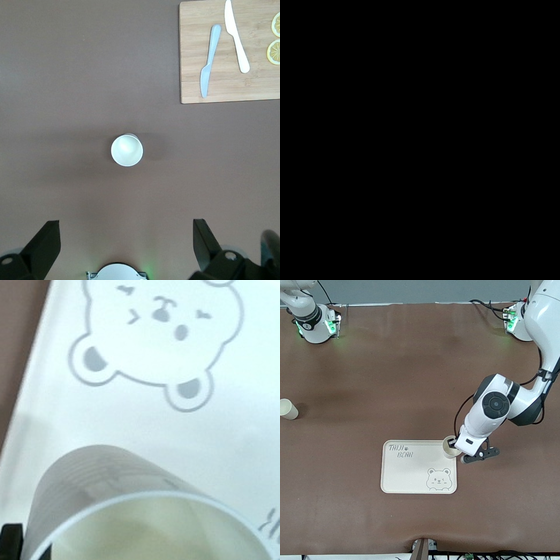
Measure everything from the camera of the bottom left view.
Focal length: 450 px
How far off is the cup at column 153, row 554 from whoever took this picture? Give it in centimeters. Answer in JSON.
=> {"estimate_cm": 20.4}
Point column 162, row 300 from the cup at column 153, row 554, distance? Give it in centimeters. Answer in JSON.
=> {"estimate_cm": 14.6}
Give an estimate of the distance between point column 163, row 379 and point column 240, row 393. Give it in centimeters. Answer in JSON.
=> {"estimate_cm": 5.3}
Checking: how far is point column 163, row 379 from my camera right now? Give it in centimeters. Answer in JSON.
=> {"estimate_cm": 27.9}
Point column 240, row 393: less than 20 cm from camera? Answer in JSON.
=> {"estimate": false}
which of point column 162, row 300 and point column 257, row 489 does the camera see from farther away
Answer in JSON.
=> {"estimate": "point column 257, row 489"}
